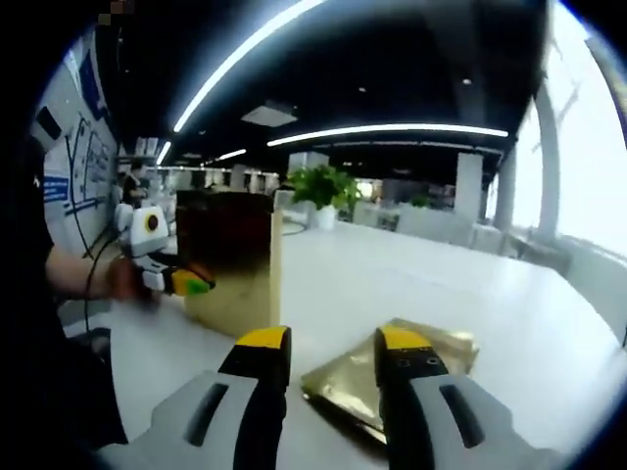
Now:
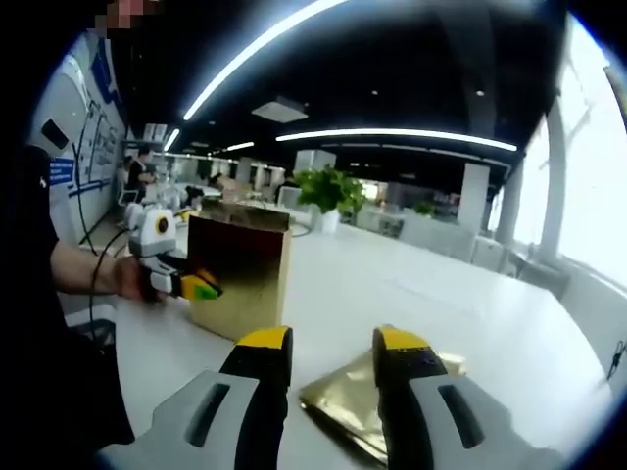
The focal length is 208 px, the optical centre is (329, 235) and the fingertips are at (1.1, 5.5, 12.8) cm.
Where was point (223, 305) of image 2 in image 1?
[217, 299]
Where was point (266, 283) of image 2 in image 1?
[259, 270]
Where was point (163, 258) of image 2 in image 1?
[154, 255]
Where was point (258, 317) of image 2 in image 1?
[252, 308]
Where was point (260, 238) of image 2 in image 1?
[246, 222]
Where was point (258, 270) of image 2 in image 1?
[249, 258]
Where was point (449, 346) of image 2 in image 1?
[457, 326]
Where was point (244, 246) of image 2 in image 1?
[233, 231]
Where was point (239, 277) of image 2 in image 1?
[231, 268]
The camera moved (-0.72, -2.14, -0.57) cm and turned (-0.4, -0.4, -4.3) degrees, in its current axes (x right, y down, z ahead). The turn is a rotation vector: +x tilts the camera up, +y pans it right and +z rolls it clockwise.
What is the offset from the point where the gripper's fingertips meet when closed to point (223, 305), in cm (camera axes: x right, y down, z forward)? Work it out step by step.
In image 1: (217, 299)
Lens distortion: too large to triangulate
Depth ≈ 21.2 cm
Right of the camera ≈ -12.4 cm
Down from the camera ≈ 8.3 cm
Offset = (right, down, depth) - fingertips = (-12.4, 8.3, 21.2) - (1.1, 5.5, 12.8) = (-13.5, 2.8, 8.4) cm
Would the fingertips close on that exact spot? no
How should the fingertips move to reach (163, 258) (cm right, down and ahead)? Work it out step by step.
In image 1: (154, 255)
Lens distortion: too large to triangulate
Depth ≈ 22.6 cm
Right of the camera ≈ -23.8 cm
Down from the camera ≈ 3.2 cm
Offset = (right, down, depth) - fingertips = (-23.8, 3.2, 22.6) - (1.1, 5.5, 12.8) = (-24.9, -2.3, 9.8) cm
Would the fingertips close on that exact spot? no
